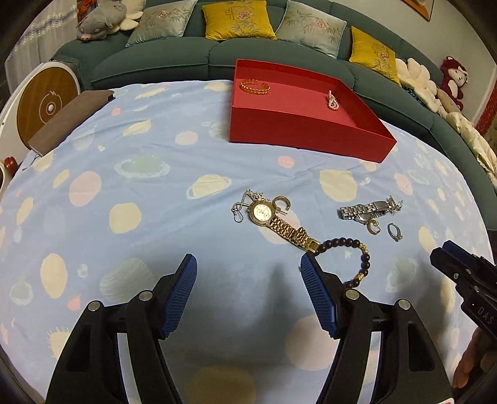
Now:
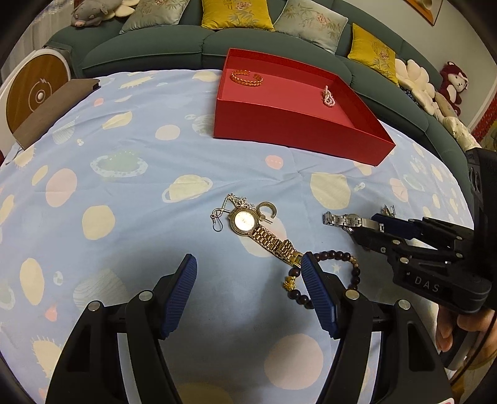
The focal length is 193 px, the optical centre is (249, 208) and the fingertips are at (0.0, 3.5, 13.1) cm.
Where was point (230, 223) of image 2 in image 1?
[249, 215]
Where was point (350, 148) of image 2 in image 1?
[355, 147]
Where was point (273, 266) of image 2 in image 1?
[289, 252]
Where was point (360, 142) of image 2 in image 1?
[364, 141]
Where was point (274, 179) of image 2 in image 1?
[286, 176]
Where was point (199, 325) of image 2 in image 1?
[221, 308]
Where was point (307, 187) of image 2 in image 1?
[317, 183]
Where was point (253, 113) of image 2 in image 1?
[264, 119]
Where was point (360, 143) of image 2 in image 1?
[364, 142]
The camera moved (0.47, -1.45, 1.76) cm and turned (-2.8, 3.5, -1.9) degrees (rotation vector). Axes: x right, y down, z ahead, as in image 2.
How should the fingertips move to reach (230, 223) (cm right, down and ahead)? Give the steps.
Same point in image 1: (249, 215)
Lens distortion: small
Without the rotation = (249, 215) rotated by (2.8, -3.5, 1.9) degrees = (237, 205)
Parallax in y = 205 - 223 = -18 px
Pixels from centre = 205 - 208 = -3 px
Depth = (focal length × move down - pixels from centre × move ahead) / parallax = (193 × (-1.45) - (-3) × 1.76) / (-18) = (-279.85 - (-5.28)) / (-18) = -274.57 / (-18) = 15.3 cm
Right of the camera = (x - centre x) × depth / focal length = (230 - 249) × 15.3 / 193 = -1.5 cm
Down from the camera = (y - centre y) × depth / focal length = (223 - 208) × 15.3 / 193 = 1.2 cm
Offset = (right, down, depth) - fingertips = (-1.5, 1.2, 15.3) - (0.0, 3.5, 13.1) = (-1.5, -2.3, 2.2) cm
Between the fingers? no
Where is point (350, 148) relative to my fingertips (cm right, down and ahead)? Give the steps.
Same point in image 1: (355, 147)
Lens distortion: too large to triangulate
Depth by eye ≈ 21.4 cm
Right of the camera ≈ 13.0 cm
Down from the camera ≈ -7.7 cm
Offset = (right, down, depth) - fingertips = (13.0, -7.7, 21.4) - (0.0, 3.5, 13.1) = (13.0, -11.2, 8.3) cm
Between the fingers? no
